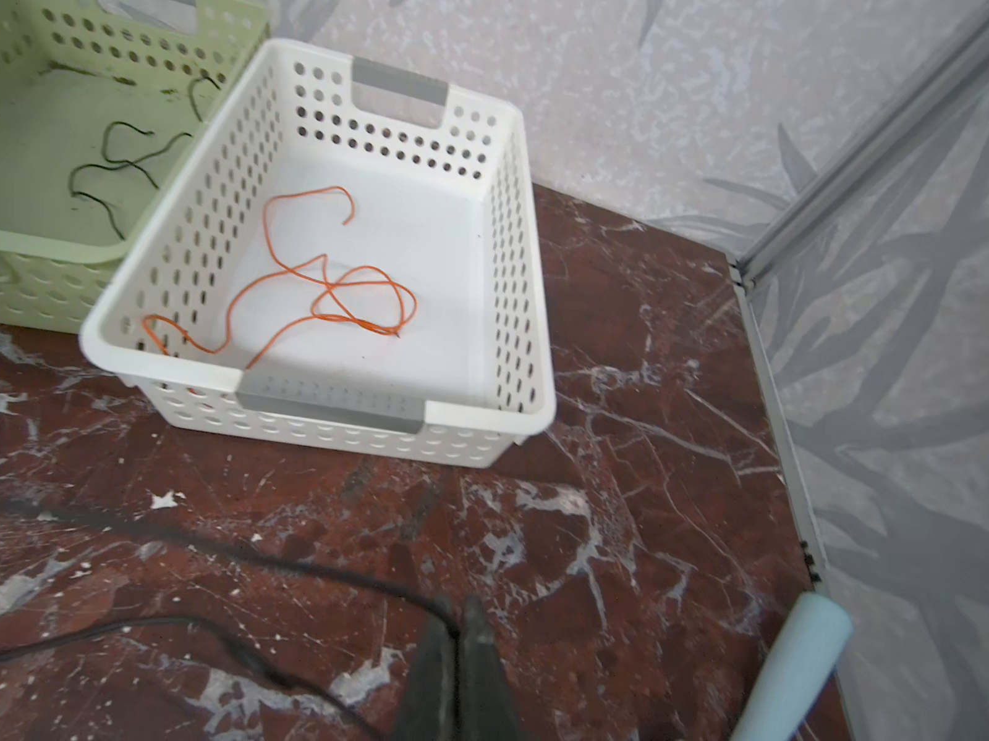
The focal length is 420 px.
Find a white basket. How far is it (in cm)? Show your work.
Position in the image: (193, 212)
Endpoints: (146, 220), (542, 280)
Apparent size = sqrt((542 - 146)^2 + (280 - 220)^2) = 401 px
Physical size ≈ 21.3 cm
Distance = focal length * physical size / apparent size = 420 * 21.3 / 401 = 22.3 cm
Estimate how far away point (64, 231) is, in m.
0.288
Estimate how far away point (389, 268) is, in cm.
33.9
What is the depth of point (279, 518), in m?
0.231
